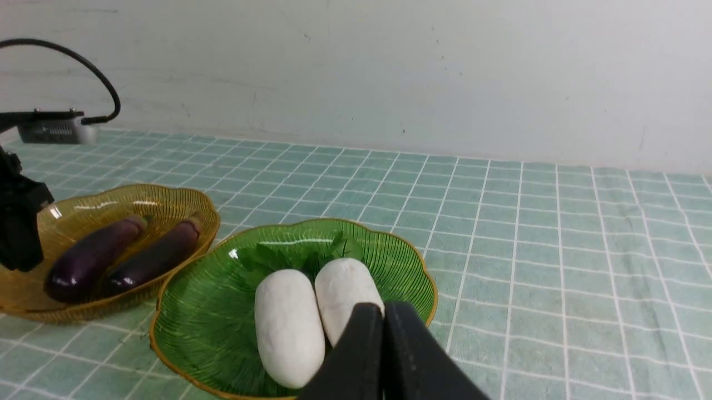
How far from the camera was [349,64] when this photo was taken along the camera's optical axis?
0.787 m

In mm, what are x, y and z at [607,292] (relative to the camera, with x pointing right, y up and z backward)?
(232, -81, -491)

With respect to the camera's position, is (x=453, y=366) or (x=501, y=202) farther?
(x=501, y=202)

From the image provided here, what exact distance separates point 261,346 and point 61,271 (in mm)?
239

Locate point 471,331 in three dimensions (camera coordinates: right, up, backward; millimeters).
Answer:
(94, -110, -451)

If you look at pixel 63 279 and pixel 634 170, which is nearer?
pixel 63 279

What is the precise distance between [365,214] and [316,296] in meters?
0.218

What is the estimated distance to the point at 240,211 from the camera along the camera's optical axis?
0.672 m

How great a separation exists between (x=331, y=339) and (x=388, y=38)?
49.6cm

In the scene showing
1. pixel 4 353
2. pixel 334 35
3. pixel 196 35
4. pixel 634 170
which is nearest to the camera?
pixel 4 353

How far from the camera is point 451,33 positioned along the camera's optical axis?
71.7 centimetres

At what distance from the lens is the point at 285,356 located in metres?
0.384

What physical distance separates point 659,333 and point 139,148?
81.9 centimetres

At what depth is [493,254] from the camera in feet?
1.826

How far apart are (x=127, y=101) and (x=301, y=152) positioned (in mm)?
374

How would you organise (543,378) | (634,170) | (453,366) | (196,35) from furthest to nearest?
(196,35)
(634,170)
(543,378)
(453,366)

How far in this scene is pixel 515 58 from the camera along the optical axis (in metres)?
0.706

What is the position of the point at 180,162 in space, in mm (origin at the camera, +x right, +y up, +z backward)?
(-304, 76, -824)

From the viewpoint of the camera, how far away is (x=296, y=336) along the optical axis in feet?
1.289

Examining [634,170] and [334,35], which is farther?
[334,35]

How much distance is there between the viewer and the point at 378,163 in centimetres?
78.8

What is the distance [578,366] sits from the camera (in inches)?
16.18

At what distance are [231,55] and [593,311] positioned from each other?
67.2 centimetres
